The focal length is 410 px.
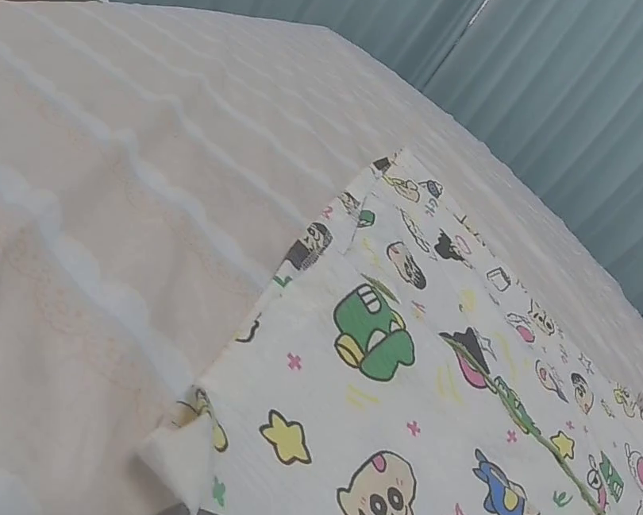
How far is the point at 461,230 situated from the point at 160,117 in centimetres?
32.2

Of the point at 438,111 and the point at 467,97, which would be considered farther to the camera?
the point at 467,97

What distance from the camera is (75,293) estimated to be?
0.433ft

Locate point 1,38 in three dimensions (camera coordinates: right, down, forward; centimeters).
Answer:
(-22.9, -18.0, 23.3)

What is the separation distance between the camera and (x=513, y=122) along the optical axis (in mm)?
1463

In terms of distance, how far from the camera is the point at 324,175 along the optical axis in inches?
13.67

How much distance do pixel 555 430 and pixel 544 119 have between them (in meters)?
1.42

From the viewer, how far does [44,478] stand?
3.34 inches

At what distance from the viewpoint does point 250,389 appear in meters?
0.15

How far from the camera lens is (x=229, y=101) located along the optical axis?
14.08 inches

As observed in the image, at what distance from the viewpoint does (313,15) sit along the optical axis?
1507 millimetres

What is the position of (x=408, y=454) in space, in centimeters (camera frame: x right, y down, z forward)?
(4.3, 8.8, 18.1)

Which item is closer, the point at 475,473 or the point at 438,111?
the point at 475,473

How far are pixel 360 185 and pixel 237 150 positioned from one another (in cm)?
11.7

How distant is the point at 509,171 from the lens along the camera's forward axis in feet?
3.98

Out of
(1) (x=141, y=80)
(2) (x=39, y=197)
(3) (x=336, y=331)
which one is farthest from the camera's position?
(1) (x=141, y=80)

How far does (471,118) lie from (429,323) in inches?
56.47

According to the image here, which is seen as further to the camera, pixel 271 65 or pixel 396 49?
pixel 396 49

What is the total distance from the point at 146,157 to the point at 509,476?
0.28m

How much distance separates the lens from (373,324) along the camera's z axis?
204 mm

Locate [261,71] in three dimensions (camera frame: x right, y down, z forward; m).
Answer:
(-0.064, -0.229, 0.488)

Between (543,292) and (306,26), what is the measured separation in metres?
0.89

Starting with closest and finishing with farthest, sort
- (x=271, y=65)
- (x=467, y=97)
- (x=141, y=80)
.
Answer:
(x=141, y=80) < (x=271, y=65) < (x=467, y=97)
